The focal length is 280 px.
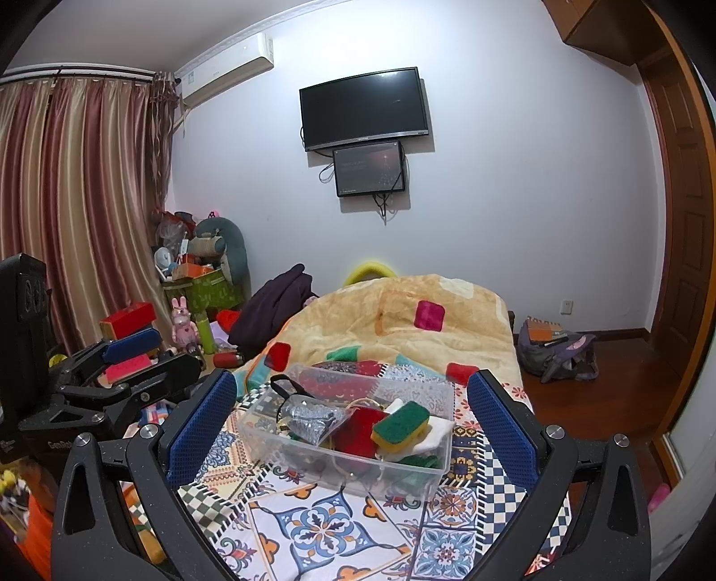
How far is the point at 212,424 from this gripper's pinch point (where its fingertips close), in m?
0.069

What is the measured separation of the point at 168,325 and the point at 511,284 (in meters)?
2.255

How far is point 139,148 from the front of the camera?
1.440 metres

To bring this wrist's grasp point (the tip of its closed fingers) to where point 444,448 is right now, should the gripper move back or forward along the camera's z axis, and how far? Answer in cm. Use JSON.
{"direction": "forward", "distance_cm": 13.4}

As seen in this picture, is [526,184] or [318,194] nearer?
[526,184]

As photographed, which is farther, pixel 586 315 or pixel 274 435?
pixel 586 315

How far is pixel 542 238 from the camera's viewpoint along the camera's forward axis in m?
1.300

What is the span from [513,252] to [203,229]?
2.095 meters

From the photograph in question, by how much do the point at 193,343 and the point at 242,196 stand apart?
3.727 ft

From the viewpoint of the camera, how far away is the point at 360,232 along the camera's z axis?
1.626 metres

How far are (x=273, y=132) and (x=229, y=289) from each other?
3.653ft

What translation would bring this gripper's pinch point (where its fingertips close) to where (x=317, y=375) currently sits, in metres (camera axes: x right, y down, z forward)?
(-0.053, 0.091, 0.305)

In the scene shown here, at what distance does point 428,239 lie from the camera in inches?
59.84

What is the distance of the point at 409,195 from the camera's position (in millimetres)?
1465

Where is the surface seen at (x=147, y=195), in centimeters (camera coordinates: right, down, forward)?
(-160.5, -80.5, 166.1)

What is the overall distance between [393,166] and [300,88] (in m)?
0.855

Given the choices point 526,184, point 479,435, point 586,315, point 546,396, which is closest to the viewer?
point 479,435

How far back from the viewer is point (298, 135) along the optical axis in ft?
4.975

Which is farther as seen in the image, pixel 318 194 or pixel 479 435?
pixel 318 194

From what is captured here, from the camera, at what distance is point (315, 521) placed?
0.236 metres

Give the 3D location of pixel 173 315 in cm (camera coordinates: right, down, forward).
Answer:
(-81.2, 8.6, 108.9)

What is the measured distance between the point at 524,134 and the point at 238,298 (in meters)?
2.138

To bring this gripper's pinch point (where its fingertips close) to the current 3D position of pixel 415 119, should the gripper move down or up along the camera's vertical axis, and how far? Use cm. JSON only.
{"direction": "up", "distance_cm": 98.3}

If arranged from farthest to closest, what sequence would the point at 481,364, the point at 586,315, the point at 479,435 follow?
the point at 586,315, the point at 481,364, the point at 479,435

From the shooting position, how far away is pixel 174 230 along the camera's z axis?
178.8 centimetres

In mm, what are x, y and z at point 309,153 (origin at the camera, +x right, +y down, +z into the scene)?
(-250, -887, 1542)

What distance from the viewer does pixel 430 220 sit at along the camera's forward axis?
1480 mm
